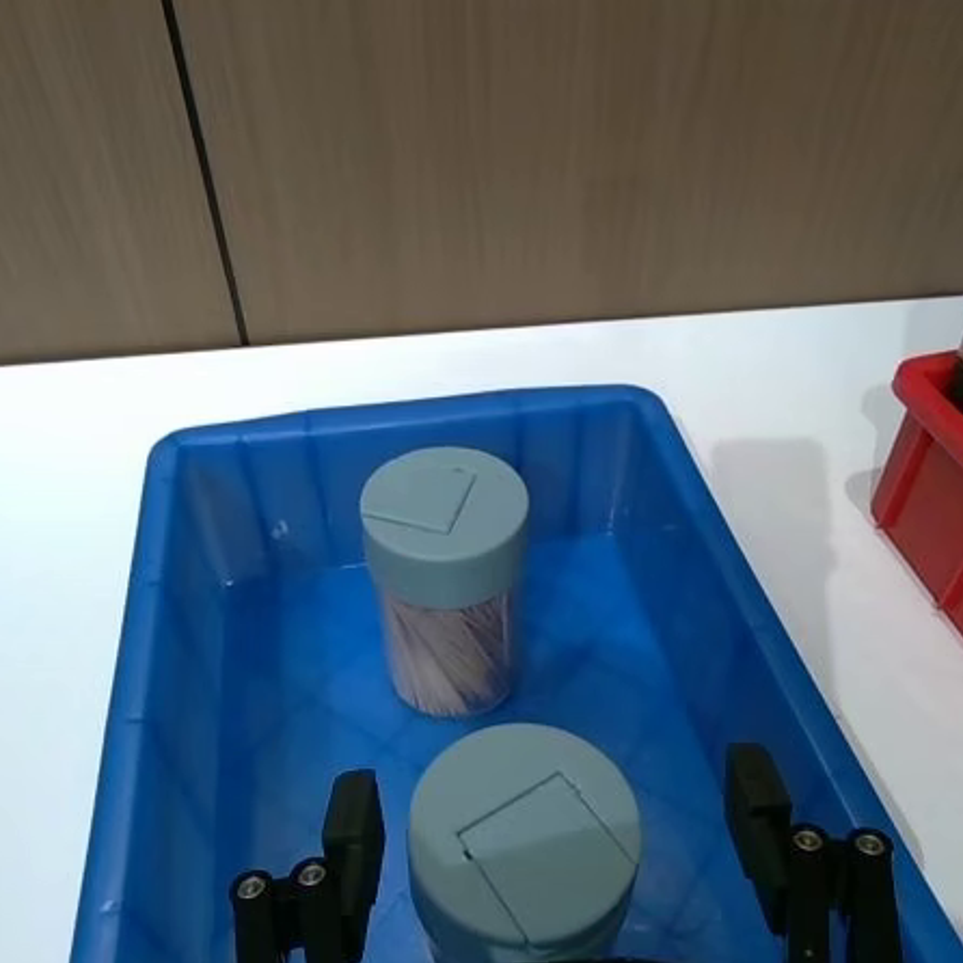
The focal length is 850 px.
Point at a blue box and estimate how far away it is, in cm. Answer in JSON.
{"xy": [251, 692], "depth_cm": 28.4}
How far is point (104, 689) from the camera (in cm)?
29.4
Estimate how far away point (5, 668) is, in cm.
29.8
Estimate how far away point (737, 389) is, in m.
0.441
